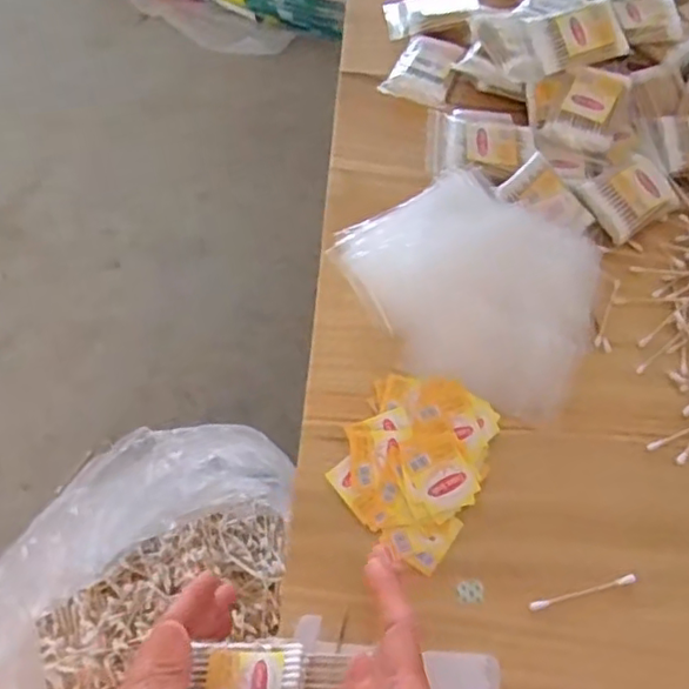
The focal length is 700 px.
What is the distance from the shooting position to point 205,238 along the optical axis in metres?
1.155

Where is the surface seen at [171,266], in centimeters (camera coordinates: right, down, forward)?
(-27.8, -12.5, 112.0)

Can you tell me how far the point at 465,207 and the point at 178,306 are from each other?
2.218 feet

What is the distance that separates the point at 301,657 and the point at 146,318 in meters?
0.781

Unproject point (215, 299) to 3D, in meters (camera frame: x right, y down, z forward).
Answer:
(-0.207, -0.073, 1.120)

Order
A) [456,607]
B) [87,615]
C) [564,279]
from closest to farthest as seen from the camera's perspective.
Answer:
[456,607]
[564,279]
[87,615]

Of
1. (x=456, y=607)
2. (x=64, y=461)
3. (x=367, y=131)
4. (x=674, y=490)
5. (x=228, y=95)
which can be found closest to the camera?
(x=456, y=607)

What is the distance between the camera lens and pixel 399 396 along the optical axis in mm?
482

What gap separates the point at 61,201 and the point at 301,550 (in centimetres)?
91.4

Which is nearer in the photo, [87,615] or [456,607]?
[456,607]

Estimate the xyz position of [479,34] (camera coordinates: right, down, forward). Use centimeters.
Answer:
(12.2, -28.1, 63.5)

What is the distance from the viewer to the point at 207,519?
805 mm

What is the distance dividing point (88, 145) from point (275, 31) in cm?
47.5

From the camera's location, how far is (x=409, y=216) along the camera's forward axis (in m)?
0.528

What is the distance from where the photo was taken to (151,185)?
3.875ft

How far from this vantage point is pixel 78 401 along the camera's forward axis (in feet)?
3.340

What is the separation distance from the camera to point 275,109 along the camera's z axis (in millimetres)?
1267

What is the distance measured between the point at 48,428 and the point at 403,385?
69.9 cm

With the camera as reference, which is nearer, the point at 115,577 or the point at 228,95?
the point at 115,577

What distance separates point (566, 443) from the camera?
0.473m

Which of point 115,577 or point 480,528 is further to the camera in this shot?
point 115,577

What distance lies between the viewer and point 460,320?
1.610 feet

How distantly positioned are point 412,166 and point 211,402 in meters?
0.587
